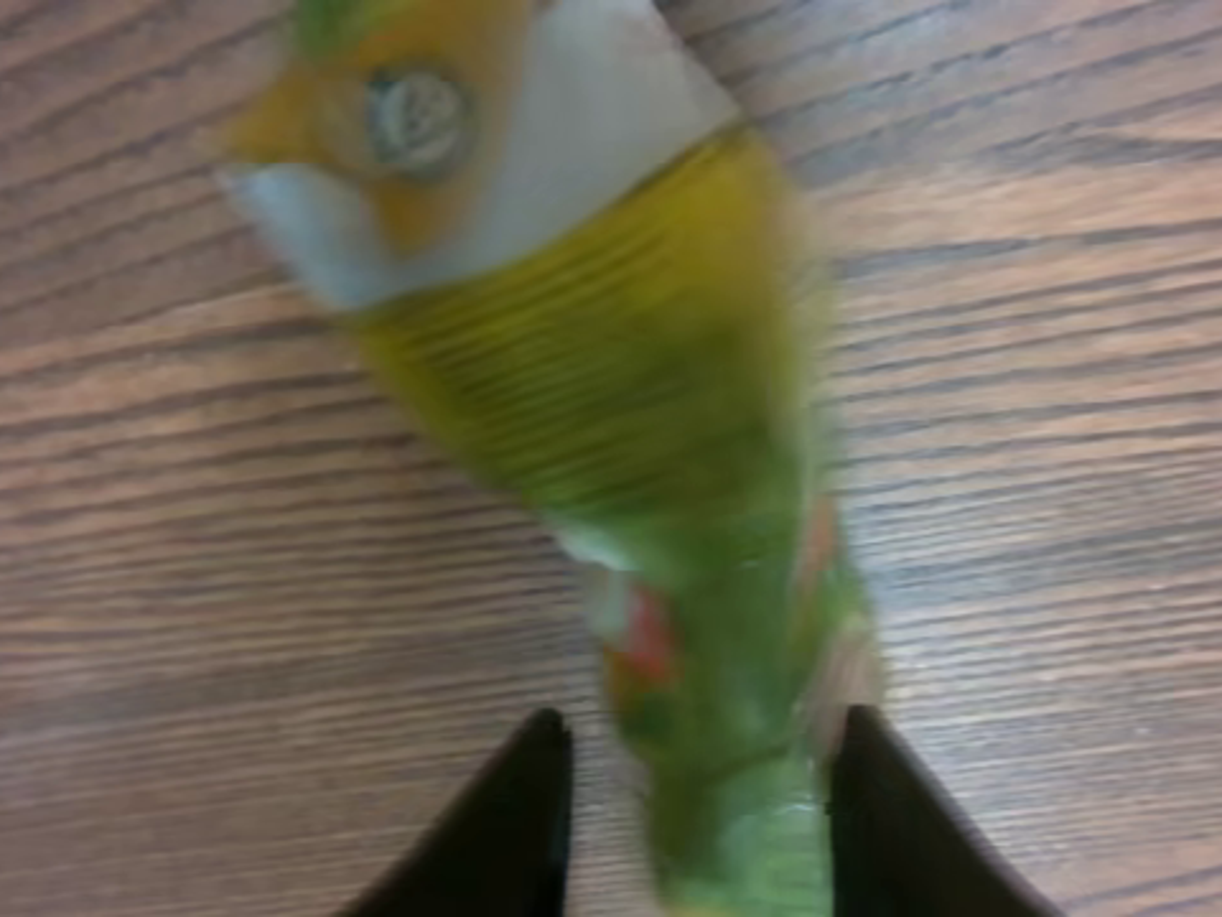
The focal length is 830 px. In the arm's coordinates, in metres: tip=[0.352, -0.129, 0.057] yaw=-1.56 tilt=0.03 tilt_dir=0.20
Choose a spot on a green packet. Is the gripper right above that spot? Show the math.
Green packet: at (507, 179)
Going straight down, the gripper lands at: (681, 666)
Error right in the image ≈ -0.017 m
Error up in the image ≈ 0.062 m
Image right, in the arm's axes = (cos(yaw), sin(yaw)) = (cos(-1.56), sin(-1.56)) = (0.011, -1.000)
Image up, in the arm's axes = (-sin(yaw), cos(yaw)) = (1.000, 0.011)
Move = error right × image right + error up × image up = -0.017 × (0.011, -1.000) + 0.062 × (1.000, 0.011) = (0.062, 0.018) m
Target = tip + move = (0.352, -0.129) + (0.062, 0.018) = (0.414, -0.111) m
Length of the move = √(0.062² + 0.018²) = 0.065 m
Lined up (within 0.02 m)? 0.065 ≥ 0.02, so no
